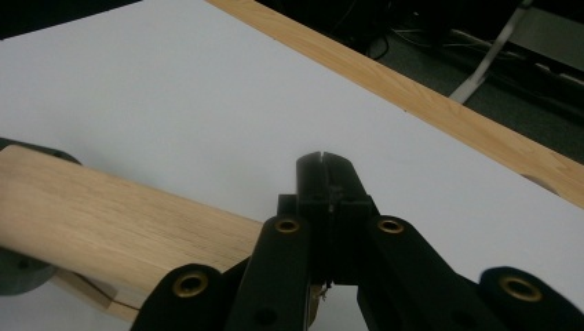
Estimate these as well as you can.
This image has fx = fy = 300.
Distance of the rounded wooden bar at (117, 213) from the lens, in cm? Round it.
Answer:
Around 8 centimeters.
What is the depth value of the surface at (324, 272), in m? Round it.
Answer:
Around 0.08 meters.
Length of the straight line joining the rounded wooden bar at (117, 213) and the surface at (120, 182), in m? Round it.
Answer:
Around 0.01 meters.
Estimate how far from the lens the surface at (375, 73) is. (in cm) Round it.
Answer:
Around 41 centimeters.
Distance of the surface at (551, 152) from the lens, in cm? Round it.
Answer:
Around 34 centimeters.
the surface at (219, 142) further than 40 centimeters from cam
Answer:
No.
